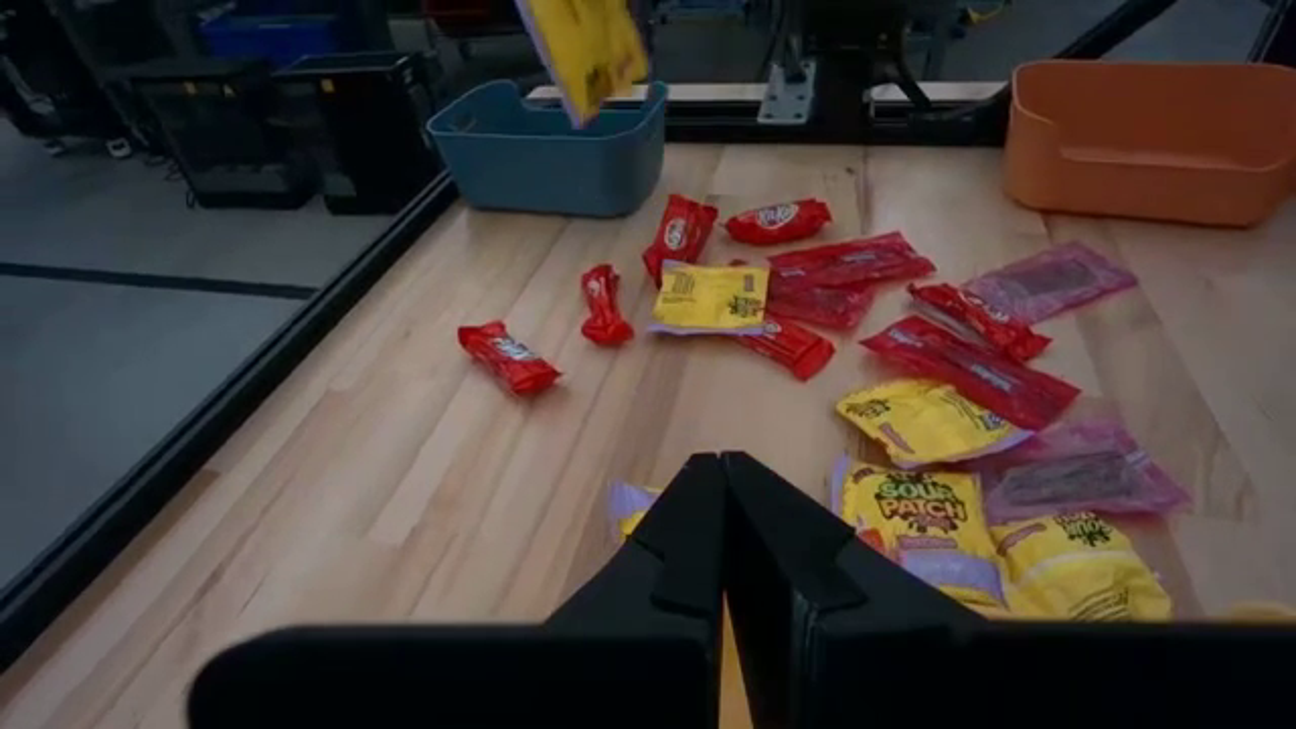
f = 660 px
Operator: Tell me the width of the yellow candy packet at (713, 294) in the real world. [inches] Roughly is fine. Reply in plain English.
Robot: My estimate is 3 inches.
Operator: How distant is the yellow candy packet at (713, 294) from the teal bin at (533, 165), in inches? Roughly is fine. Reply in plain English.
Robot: Just about 8 inches.
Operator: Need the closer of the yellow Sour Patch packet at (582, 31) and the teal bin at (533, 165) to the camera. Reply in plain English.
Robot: The yellow Sour Patch packet sits closer.
